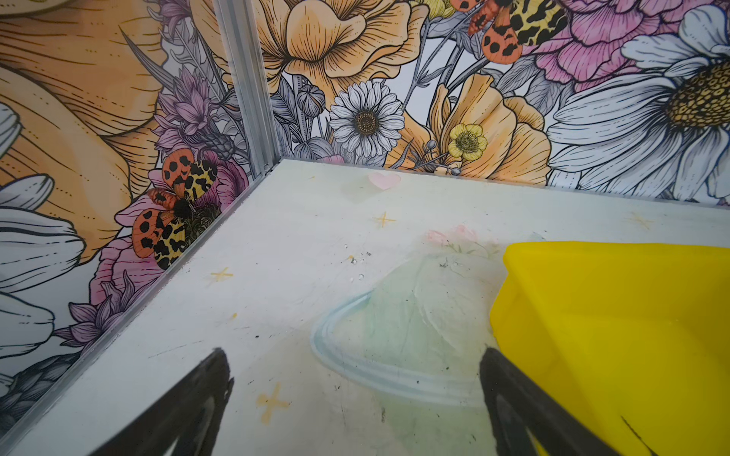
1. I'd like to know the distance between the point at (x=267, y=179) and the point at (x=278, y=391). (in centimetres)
Roughly 30.5 centimetres.
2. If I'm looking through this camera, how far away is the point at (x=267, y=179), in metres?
Roughly 0.421 metres.
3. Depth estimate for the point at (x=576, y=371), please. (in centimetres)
Roughly 13.1 centimetres.
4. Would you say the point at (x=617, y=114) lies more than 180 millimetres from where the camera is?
Yes.
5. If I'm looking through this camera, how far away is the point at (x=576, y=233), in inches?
Roughly 12.8 inches.
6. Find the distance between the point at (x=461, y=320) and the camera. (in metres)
Roughly 0.234 metres.
